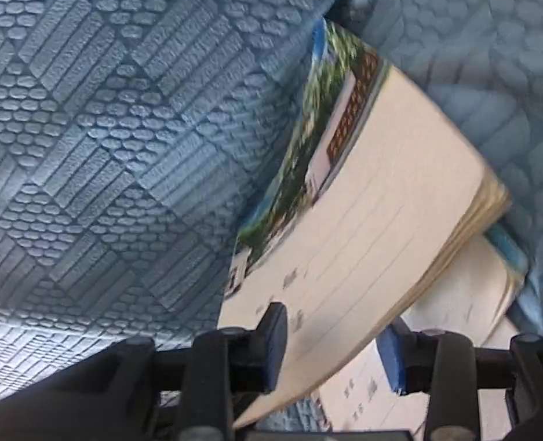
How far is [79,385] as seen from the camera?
0.236ft

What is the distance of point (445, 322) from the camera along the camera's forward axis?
0.432ft

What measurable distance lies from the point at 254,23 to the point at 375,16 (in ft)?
0.21

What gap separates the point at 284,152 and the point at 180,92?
7.3 centimetres

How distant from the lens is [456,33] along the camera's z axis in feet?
0.40

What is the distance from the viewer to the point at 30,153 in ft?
0.79

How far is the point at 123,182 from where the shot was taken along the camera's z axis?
259mm

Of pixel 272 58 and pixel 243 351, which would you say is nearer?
pixel 243 351

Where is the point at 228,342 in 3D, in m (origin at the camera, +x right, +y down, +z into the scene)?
(-0.010, 0.028, 0.096)

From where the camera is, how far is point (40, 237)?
10.71 inches

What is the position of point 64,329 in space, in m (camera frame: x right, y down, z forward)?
(-0.176, 0.090, 0.326)

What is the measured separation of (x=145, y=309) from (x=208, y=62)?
188mm

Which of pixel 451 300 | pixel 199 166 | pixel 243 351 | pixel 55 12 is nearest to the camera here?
pixel 243 351

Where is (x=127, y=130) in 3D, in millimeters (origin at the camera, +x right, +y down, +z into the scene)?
(-85, -52, 239)

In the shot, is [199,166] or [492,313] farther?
[199,166]

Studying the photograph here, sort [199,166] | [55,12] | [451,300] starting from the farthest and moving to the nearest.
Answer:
[199,166]
[55,12]
[451,300]

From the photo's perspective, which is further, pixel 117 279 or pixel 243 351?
pixel 117 279

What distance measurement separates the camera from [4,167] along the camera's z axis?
9.52 inches

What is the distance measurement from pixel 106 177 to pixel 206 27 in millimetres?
110

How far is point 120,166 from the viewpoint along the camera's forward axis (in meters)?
0.25

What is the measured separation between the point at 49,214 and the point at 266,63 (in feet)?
0.56

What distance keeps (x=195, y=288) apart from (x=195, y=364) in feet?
0.77

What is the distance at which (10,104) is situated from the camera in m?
0.22
